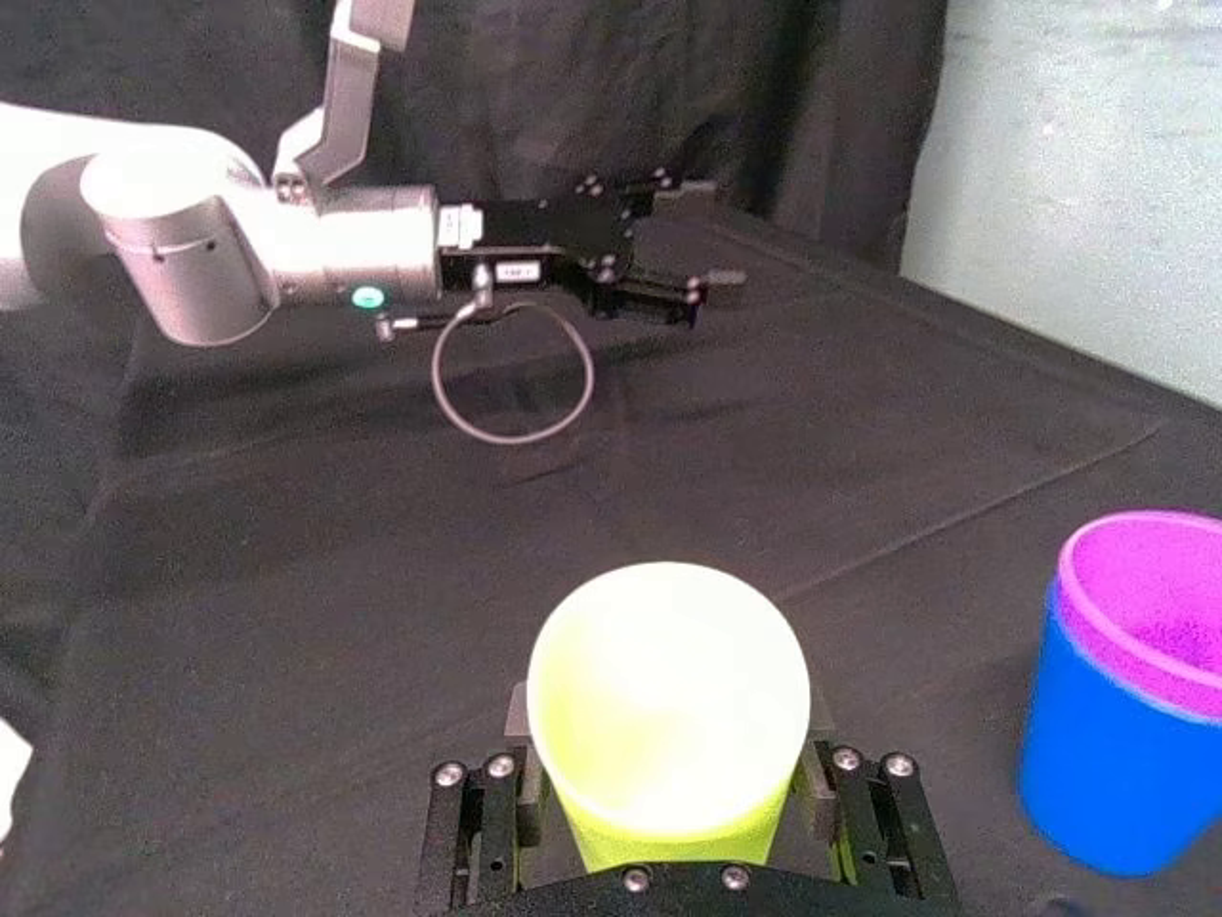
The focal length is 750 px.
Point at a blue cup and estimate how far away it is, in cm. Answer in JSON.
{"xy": [1121, 749], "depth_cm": 18.9}
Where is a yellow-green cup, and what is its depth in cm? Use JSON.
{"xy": [669, 682], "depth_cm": 18.2}
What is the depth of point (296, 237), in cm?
34.3
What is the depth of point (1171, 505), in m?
0.361
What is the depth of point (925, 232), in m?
0.934
